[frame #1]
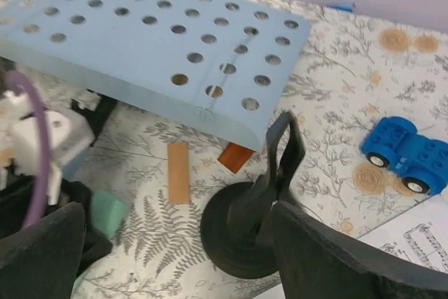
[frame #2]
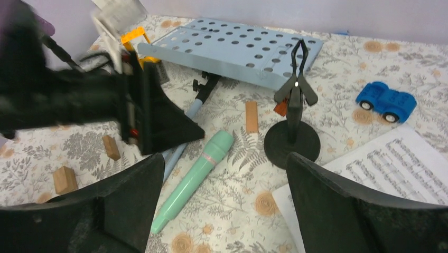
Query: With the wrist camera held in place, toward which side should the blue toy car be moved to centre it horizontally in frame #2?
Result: Left.
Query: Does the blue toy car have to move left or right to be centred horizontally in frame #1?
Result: Left.
